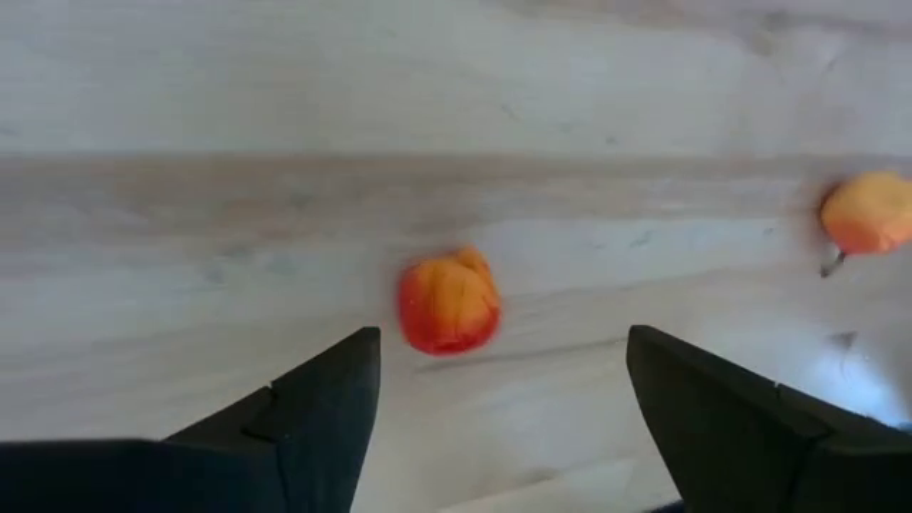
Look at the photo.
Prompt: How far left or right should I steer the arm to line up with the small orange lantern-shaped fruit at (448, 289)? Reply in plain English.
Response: The TCP must translate sideways to align with the small orange lantern-shaped fruit at (448, 289), by 1.3 cm to the left.

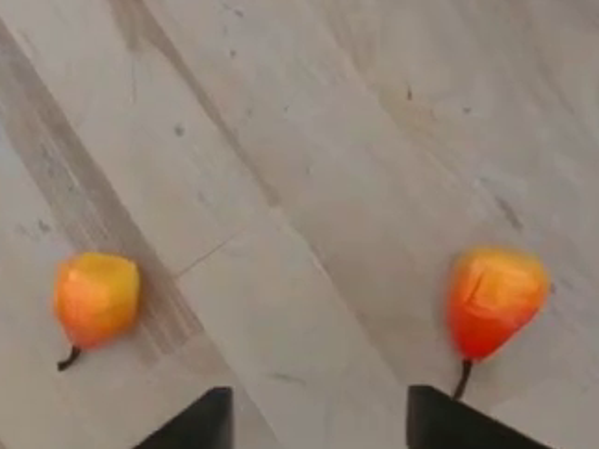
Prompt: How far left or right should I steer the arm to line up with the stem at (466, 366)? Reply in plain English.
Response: The TCP must translate sideways to align with the stem at (466, 366), by 5.8 cm to the right.

